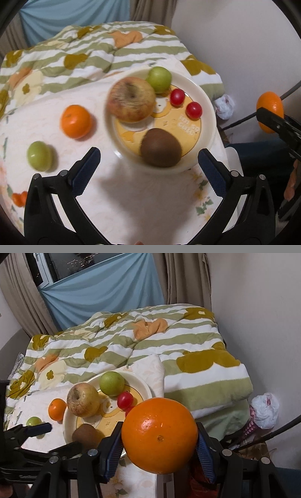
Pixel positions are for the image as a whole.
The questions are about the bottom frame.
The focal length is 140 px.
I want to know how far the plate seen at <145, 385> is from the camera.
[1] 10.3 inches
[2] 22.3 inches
1

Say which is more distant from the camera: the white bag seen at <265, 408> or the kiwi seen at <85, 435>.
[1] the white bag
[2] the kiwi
1

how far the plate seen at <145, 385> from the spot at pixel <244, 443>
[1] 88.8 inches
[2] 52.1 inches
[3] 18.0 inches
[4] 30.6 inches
4

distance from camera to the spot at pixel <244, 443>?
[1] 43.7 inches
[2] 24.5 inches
2

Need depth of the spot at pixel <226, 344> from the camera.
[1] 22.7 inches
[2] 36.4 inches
2

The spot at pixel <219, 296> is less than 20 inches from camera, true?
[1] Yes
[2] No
2

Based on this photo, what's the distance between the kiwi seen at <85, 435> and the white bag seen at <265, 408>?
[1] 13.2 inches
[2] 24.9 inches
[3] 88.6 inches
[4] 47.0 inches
2

